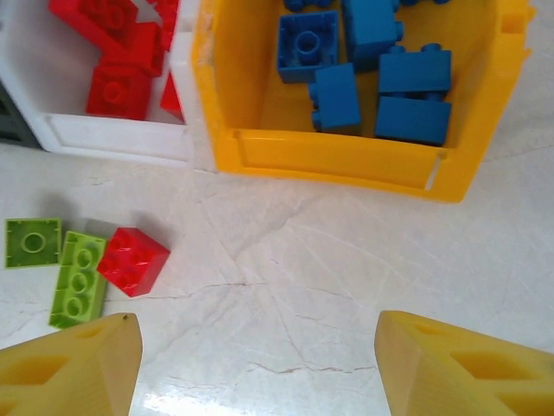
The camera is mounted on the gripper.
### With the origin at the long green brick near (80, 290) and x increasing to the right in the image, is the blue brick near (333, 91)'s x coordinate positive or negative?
Positive.

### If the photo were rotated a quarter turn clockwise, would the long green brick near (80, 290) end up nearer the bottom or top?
Top.

